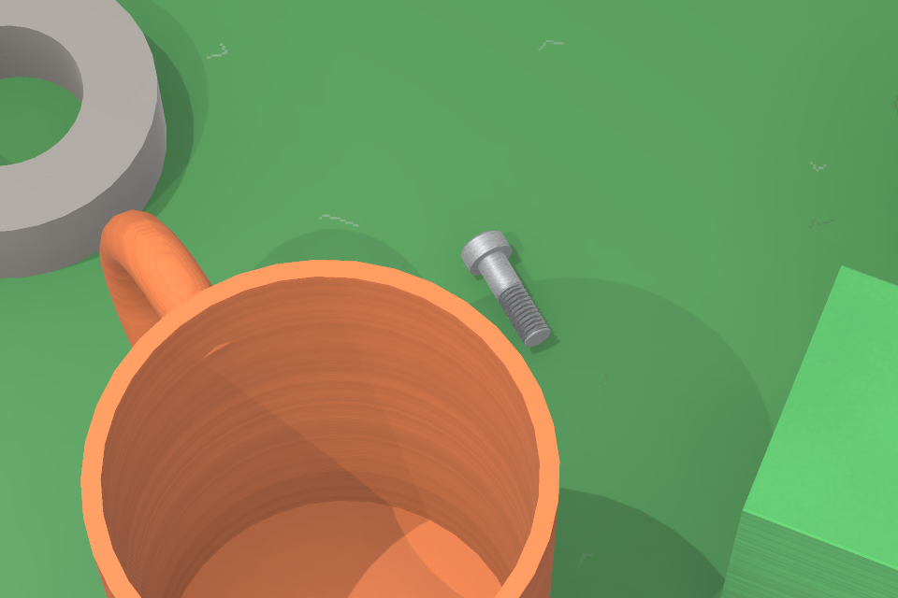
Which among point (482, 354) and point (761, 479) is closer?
point (482, 354)

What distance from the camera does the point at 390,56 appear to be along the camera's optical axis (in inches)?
21.37

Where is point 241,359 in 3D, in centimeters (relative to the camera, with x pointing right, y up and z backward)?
(-3.4, -1.0, -43.2)

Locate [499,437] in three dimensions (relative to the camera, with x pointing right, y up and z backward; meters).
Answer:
(0.008, -0.023, -0.432)

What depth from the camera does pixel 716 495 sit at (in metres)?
0.50

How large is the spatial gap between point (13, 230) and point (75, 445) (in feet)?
0.14

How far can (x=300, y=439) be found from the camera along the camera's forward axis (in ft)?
1.53

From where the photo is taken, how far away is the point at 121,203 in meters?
0.52

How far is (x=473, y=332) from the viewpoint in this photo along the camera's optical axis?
0.41 metres

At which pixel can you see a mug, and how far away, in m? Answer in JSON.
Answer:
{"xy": [311, 435], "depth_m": 0.466}

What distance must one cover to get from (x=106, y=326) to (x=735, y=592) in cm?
13.3

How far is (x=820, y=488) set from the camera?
1.452ft

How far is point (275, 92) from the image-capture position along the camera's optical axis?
539mm

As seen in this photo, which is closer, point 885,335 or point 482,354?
point 482,354

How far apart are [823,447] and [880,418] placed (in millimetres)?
11

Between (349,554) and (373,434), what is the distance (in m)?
0.03

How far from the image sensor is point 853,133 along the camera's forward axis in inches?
21.04

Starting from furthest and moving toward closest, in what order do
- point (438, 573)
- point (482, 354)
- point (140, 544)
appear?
point (438, 573) > point (140, 544) > point (482, 354)
